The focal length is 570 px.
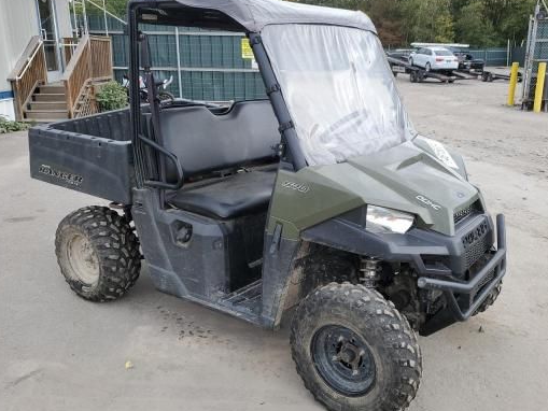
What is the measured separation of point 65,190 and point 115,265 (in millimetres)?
4103

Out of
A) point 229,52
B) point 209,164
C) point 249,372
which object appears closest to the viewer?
point 249,372

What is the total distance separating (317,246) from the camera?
334cm

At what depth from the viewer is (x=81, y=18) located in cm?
1958

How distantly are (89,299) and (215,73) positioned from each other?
11870 millimetres

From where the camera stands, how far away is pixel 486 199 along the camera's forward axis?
726 cm

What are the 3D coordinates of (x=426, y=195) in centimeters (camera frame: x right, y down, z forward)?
(83, -5, 308)

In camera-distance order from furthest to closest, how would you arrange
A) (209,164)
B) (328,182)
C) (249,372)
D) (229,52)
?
(229,52) > (209,164) > (249,372) > (328,182)

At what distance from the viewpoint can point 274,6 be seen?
3.38 m

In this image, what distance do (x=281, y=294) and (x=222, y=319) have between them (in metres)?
1.13

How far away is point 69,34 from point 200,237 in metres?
16.3

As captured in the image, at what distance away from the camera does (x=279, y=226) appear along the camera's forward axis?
319 centimetres

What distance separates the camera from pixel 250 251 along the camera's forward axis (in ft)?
12.4

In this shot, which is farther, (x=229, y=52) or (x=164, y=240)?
(x=229, y=52)

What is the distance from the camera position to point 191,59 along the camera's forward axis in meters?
15.5

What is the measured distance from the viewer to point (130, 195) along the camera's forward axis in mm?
4000

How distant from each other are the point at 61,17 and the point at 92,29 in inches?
49.4

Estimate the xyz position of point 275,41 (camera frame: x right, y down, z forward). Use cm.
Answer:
(1, -93, 327)

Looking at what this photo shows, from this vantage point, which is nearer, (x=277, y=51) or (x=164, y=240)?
(x=277, y=51)

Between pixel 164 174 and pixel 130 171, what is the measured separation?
0.90 ft

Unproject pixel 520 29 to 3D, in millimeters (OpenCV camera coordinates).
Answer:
(21263, -15161, 49485)

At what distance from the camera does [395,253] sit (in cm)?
285
